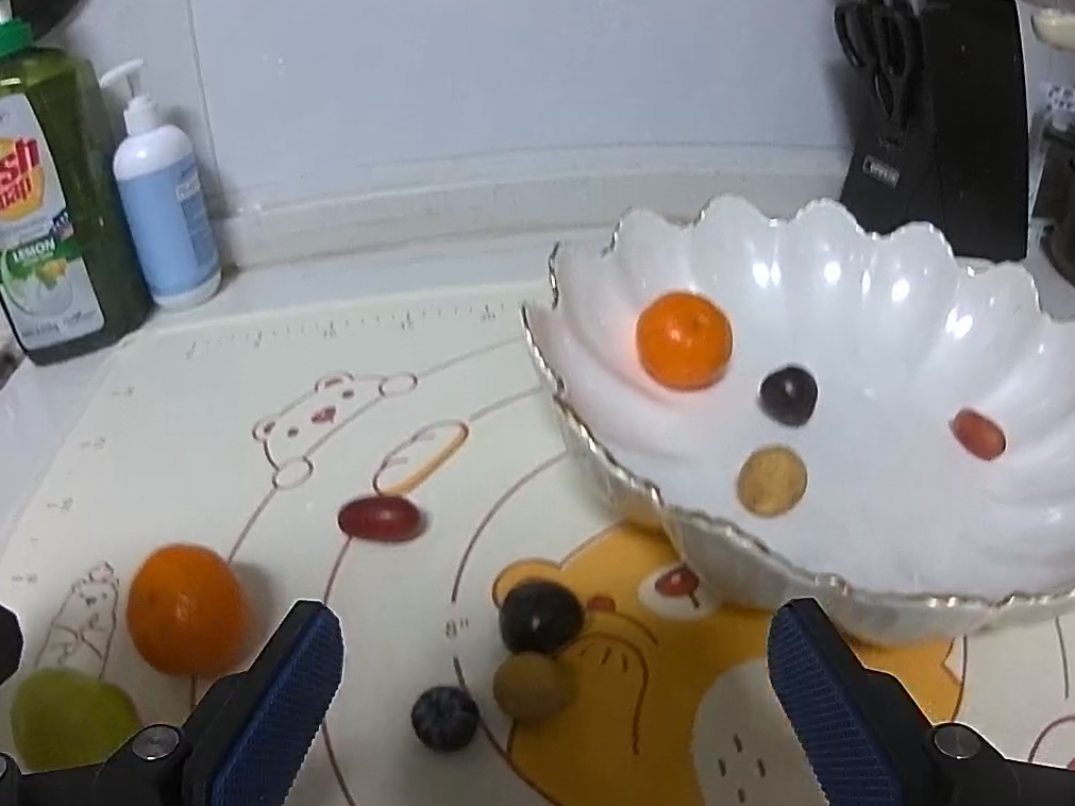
> Which of the two gets the smaller horizontal pixel coordinate, the small red fruit at (978,434) or the dark blue berry?
The dark blue berry
> Explaining to a person looking back at the camera: is the dark blue berry on their right or left relative to the dark grape at (787,395)?
Right
> The arm must reach the dark grape at (787,395), starting from the brownish ball; which direction across the image is that, left or right?
Right
> If the photo were cut vertically halfway between the dark plum and the green dish soap bottle at (40,208), would the green dish soap bottle at (40,208) be on the left or right piece?
Left
> If this picture were rotated 180 degrees, would the small red fruit at (978,434) end up to the left or right of the green dish soap bottle at (40,208)?
Left
> Is it wrong to say the black knife block at (939,123) isn't to the left of the dark plum?
No
